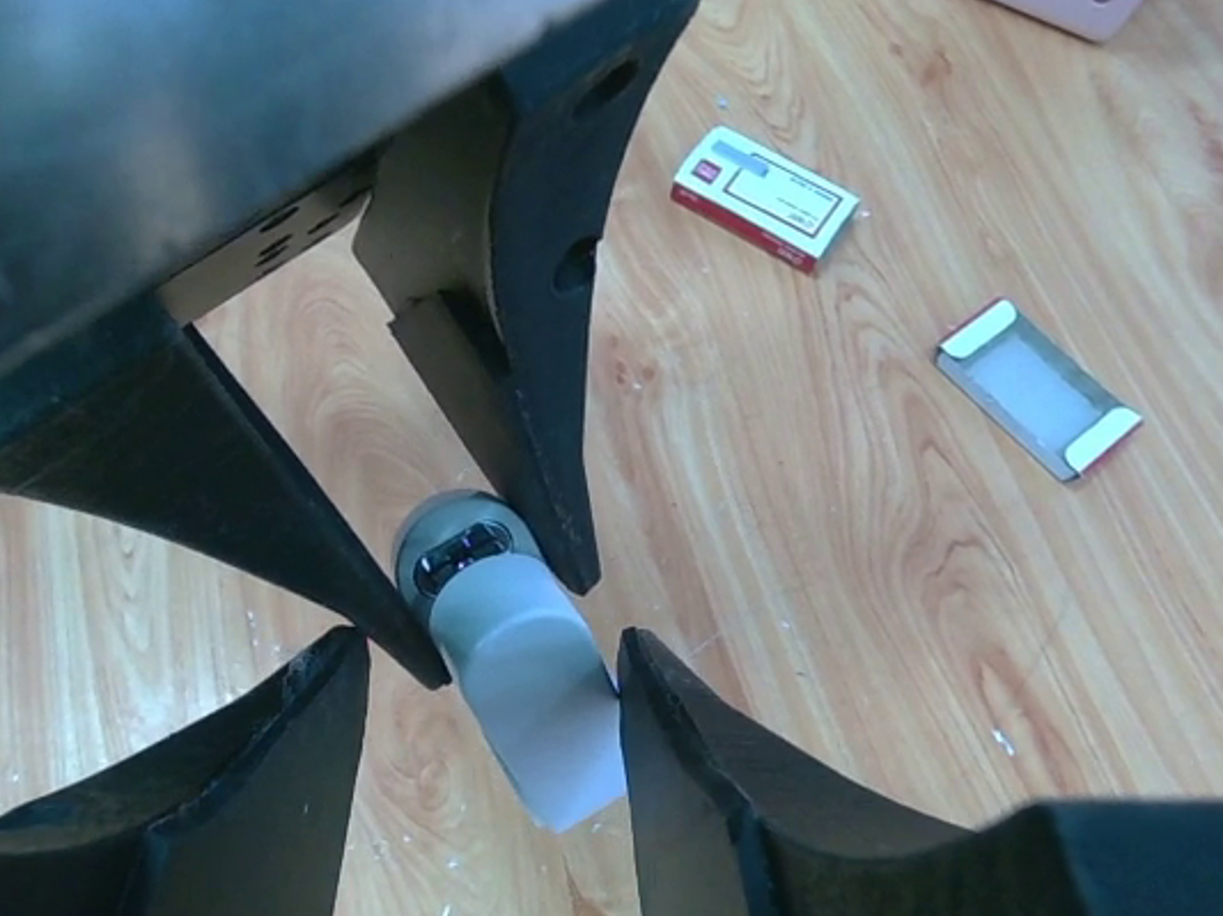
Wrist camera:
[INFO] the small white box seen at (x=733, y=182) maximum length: 6.9 cm
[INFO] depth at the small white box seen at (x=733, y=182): 36.6 cm
